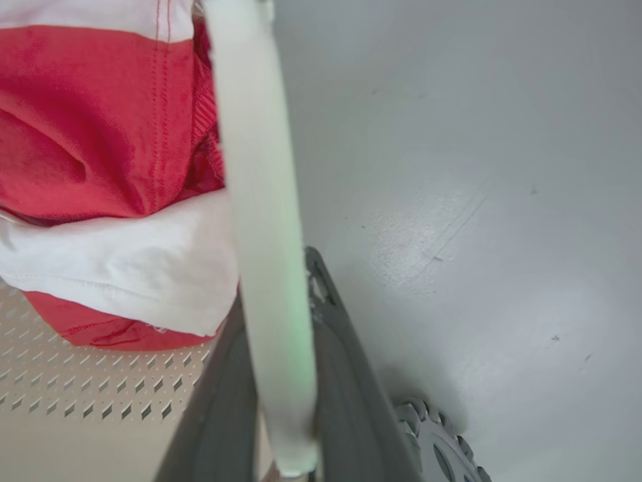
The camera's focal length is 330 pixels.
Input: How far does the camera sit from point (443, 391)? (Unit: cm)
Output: 30.8
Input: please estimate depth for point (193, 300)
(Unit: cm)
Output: 19.2
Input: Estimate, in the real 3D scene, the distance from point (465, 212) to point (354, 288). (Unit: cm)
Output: 9.5
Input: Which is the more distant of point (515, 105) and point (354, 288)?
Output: point (354, 288)
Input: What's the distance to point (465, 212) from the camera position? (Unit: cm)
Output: 24.0
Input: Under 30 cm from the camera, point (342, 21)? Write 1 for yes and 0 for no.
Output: 1
